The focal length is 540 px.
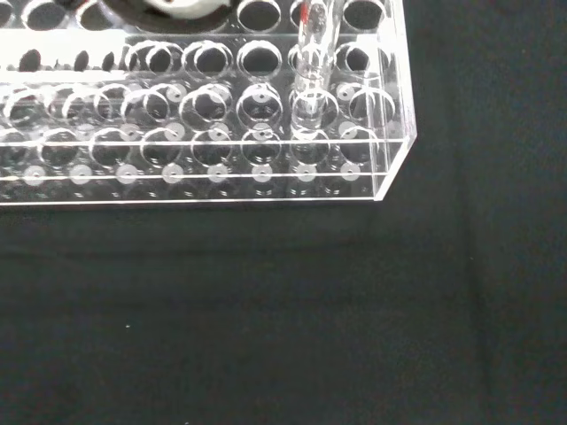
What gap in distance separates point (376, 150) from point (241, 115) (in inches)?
2.53

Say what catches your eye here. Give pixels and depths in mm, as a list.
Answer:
- test tube (313, 63): 228 mm

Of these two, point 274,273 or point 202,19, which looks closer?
point 202,19

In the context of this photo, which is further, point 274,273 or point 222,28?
point 274,273

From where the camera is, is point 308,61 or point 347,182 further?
point 347,182

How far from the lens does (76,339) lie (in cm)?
26.3

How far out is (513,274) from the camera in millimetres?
282

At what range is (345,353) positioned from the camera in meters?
0.266

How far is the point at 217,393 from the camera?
257mm

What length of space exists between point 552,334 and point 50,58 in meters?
0.272

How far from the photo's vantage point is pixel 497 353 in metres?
0.269

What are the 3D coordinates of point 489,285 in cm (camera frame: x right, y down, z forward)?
(10.4, 3.7, 28.0)

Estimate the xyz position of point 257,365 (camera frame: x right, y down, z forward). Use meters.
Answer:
(-0.014, 0.074, 0.262)

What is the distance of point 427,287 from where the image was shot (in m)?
0.278

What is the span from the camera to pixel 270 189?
290 millimetres

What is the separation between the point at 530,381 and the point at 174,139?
20.5 cm

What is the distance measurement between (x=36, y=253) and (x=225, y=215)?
9.6 cm

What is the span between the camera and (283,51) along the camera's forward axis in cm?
24.7
